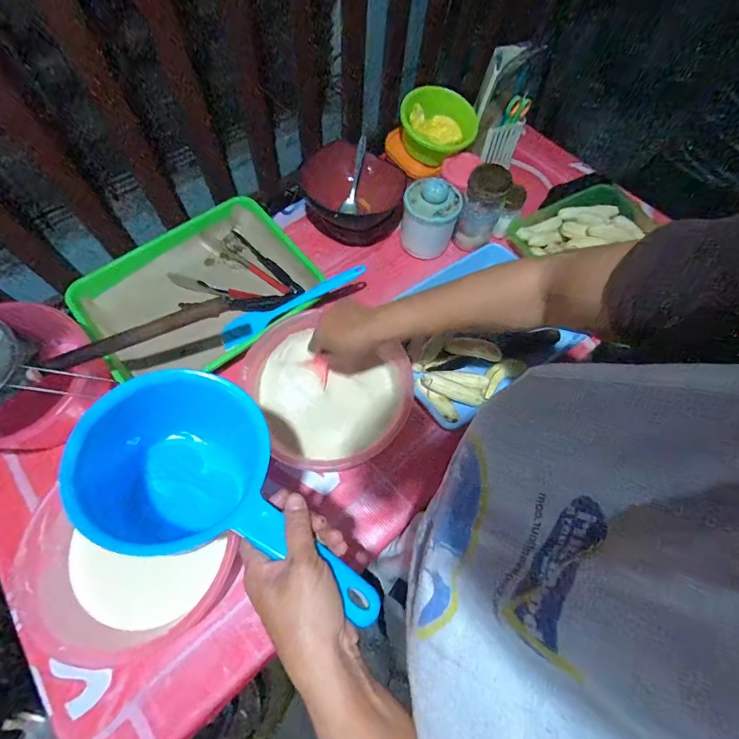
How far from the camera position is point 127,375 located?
58.1cm

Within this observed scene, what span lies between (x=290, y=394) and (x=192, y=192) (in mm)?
908

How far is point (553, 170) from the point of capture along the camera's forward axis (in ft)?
2.64

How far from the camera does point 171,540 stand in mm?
263

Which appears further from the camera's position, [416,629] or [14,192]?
[14,192]

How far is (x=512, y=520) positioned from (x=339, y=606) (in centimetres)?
13.2

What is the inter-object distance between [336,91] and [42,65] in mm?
688

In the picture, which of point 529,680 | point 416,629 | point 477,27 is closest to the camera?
point 529,680

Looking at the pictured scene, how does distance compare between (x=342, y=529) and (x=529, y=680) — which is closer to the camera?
(x=529, y=680)

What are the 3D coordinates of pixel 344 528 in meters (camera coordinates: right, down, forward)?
(-0.034, 0.214, 0.508)

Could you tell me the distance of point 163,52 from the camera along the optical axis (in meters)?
0.91

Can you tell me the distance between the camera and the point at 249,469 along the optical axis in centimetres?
30.8

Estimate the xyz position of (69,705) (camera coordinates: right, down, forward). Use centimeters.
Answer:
(-34.3, 38.4, 43.1)

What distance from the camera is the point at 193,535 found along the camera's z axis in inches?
10.58

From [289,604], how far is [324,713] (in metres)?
0.06

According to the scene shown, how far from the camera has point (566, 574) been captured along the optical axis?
16.7 cm

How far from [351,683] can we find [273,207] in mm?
1359

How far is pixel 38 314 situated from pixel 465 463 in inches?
23.82

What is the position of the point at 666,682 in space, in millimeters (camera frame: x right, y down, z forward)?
(104, 110, 132)

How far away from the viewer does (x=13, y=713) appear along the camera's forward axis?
48.6 cm

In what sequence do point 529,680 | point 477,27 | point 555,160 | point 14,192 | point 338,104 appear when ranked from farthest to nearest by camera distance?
point 338,104, point 14,192, point 555,160, point 477,27, point 529,680

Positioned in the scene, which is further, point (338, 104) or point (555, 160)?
point (338, 104)

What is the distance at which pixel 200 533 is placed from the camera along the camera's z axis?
0.888 feet
